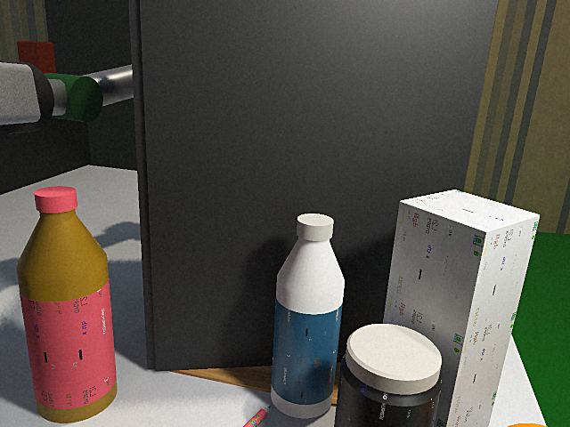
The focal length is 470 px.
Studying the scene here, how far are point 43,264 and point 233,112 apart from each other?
0.630ft

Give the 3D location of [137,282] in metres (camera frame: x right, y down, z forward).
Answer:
(-0.202, 0.095, 0.649)

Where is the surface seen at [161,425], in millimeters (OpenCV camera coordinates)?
(-107, 184, 408)

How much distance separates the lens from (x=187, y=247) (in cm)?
43.2

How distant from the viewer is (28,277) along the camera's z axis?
0.362 meters

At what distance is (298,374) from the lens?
1.332 feet

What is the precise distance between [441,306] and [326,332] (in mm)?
100

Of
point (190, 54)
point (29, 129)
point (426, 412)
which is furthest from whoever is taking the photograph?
point (29, 129)

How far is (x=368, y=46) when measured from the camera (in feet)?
1.299

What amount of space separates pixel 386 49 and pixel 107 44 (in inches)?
94.19

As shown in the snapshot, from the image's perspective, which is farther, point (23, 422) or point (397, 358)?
point (23, 422)

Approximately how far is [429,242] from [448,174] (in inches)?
5.06

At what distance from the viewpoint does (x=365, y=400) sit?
314mm

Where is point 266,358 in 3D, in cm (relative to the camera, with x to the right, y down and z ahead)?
(-1.9, 14.8, 48.4)

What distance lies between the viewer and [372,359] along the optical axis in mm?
319

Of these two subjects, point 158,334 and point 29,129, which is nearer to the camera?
point 158,334

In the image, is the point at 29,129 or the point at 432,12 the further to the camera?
the point at 29,129

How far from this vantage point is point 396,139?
0.427 meters

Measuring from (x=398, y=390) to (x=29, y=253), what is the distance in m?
0.290

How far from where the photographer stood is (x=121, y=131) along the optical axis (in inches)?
101.41

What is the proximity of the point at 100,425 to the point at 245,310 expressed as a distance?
0.158m

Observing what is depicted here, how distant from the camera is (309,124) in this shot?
1.347ft

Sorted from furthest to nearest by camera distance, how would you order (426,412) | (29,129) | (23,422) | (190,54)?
(29,129)
(23,422)
(190,54)
(426,412)
